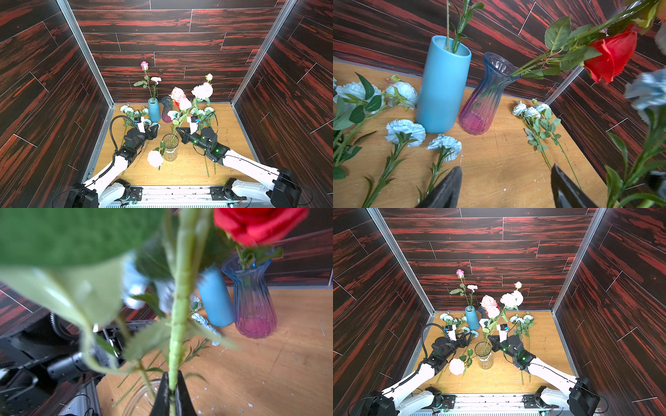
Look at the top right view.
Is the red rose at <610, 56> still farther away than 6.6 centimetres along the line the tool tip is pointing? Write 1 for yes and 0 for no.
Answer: 1
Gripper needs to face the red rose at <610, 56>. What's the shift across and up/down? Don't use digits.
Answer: Fourteen centimetres to the right and seven centimetres up
